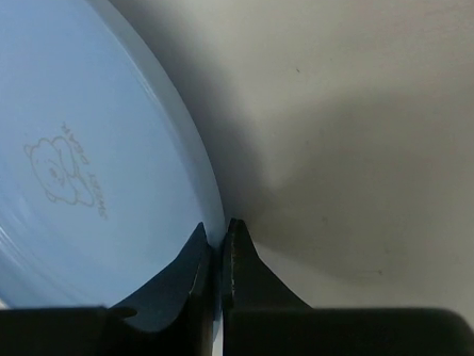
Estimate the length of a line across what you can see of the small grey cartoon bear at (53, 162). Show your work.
Physical size ≈ 3.2 cm
Endpoints: (42, 138), (72, 203)
Apparent size = √((72 - 42)² + (203 - 138)²) = 72 px
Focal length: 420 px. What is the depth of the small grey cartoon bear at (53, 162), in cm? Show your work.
Depth = focal length × physical size / apparent size = 420 × 3.2 / 72 = 18.7 cm
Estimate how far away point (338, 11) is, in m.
0.106
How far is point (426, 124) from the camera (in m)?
0.105
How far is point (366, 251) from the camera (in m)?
0.129
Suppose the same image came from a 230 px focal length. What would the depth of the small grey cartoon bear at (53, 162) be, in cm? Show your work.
Depth = focal length × physical size / apparent size = 230 × 3.2 / 72 = 10.2 cm
